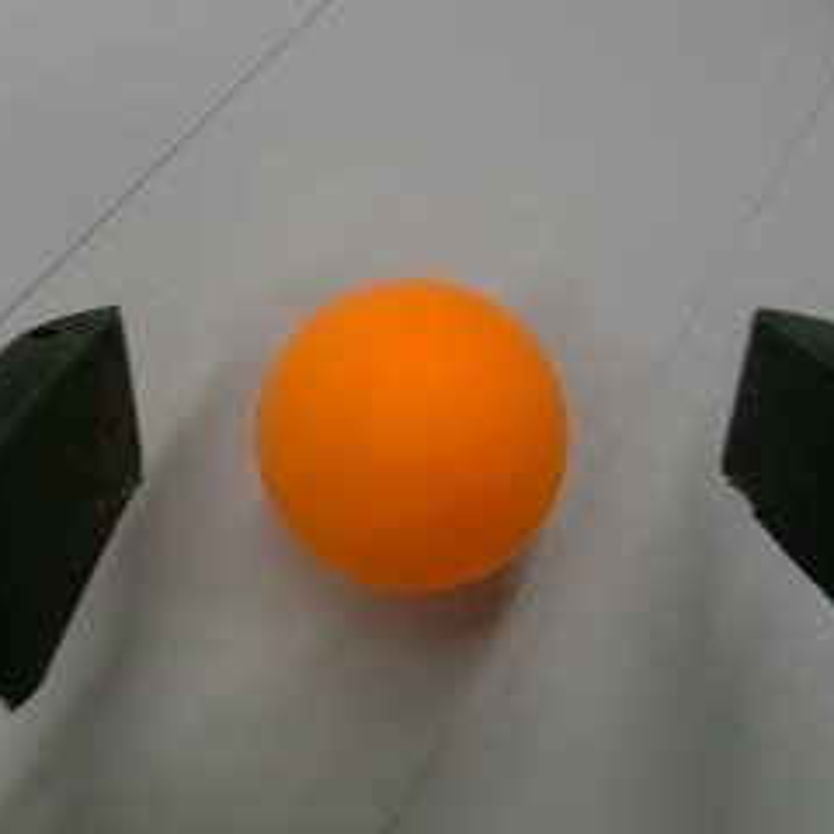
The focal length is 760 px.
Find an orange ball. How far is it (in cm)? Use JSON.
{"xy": [415, 432], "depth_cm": 8.1}
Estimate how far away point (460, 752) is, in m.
0.11
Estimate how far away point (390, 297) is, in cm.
8.8
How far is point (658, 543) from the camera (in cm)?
12.0
